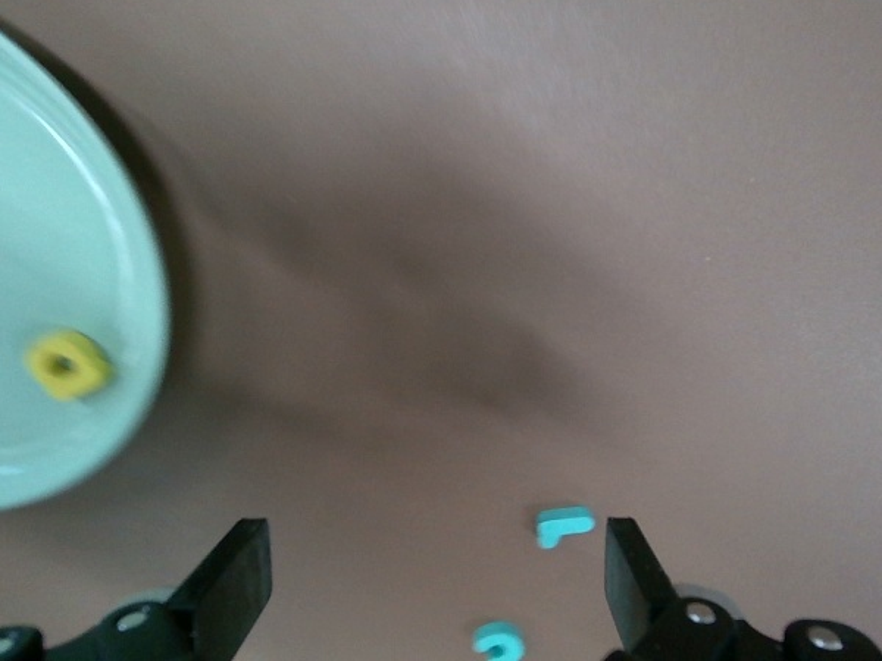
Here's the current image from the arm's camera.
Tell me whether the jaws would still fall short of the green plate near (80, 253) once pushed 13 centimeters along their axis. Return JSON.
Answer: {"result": false}
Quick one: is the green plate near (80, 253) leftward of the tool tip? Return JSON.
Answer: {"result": true}
